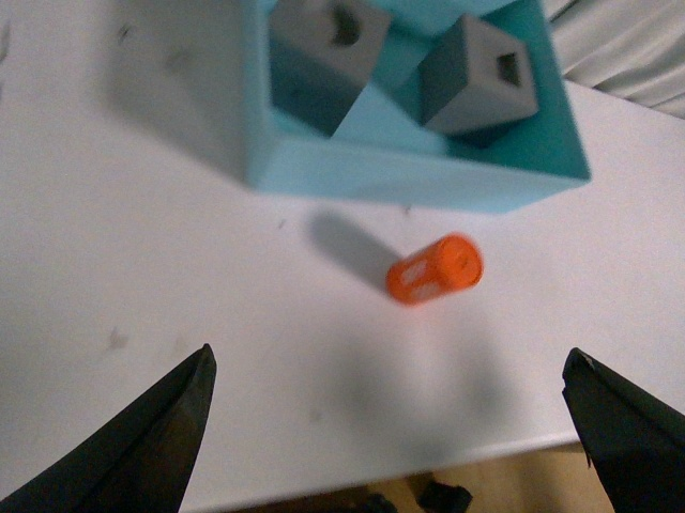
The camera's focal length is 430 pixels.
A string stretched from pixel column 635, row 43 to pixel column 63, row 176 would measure 65.8 cm.
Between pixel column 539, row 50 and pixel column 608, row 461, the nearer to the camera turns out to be pixel column 608, row 461.
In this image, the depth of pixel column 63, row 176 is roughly 30.9 cm.
